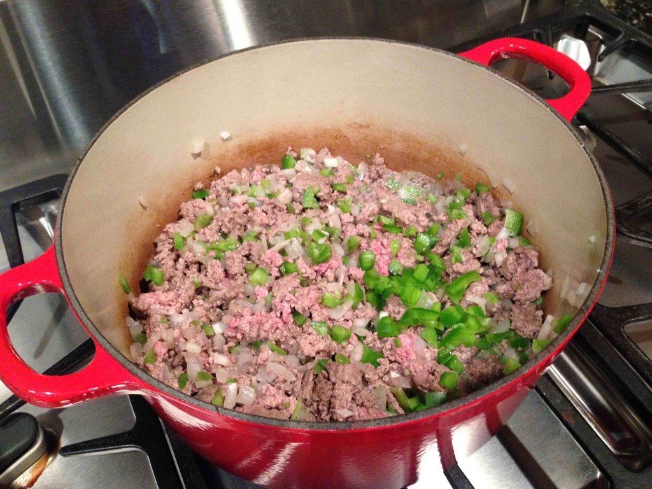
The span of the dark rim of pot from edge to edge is 9.4 inches.
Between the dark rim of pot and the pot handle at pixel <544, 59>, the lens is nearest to the dark rim of pot.
